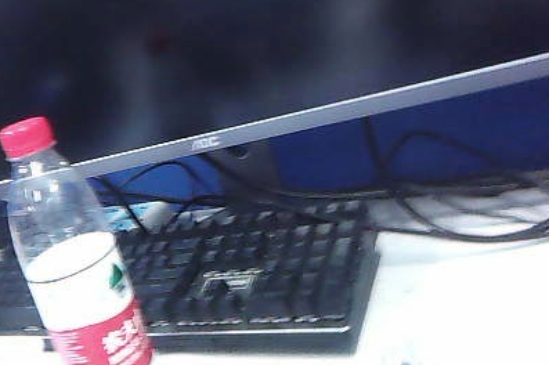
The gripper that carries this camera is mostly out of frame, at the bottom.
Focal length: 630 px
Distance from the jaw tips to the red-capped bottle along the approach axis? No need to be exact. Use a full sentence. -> The approach depth from the fingertips to the red-capped bottle is about 241mm.
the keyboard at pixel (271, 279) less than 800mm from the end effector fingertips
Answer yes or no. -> Yes
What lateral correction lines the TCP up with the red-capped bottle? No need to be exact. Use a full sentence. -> Laterally, the red-capped bottle lies away from the gripper tips by 78mm left.
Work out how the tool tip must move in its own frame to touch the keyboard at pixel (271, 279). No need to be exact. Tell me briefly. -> You'd move 66mm right, 280mm down and 282mm forward.
